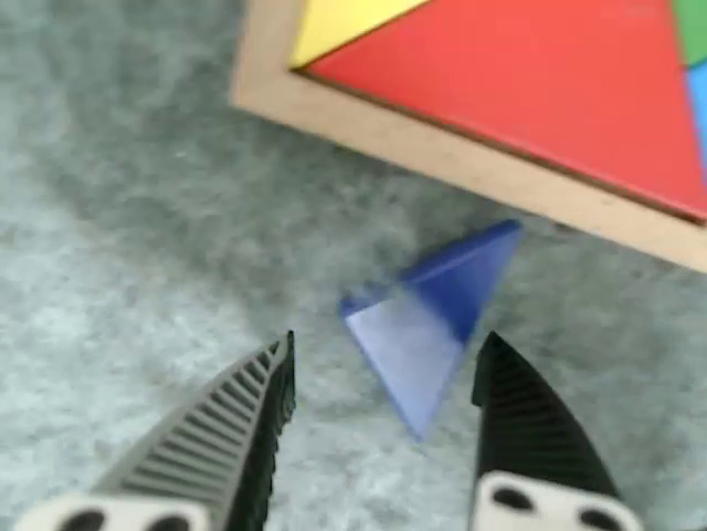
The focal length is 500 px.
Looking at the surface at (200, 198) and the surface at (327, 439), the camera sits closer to the surface at (200, 198).
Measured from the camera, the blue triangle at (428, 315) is 12.5 cm away.
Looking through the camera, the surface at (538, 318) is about 13.2 cm away.
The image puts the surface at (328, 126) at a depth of 10.6 cm.
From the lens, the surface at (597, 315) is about 13.2 cm away.
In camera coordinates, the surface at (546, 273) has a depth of 12.4 cm.
